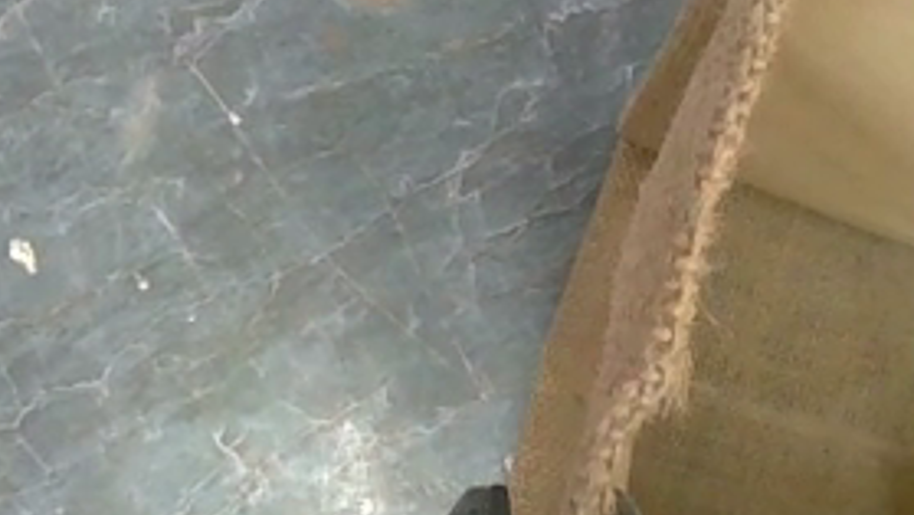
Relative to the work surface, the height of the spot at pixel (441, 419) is 0.0 inches.
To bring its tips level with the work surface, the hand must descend 8.6 inches.
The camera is 14.4 inches above the work surface.
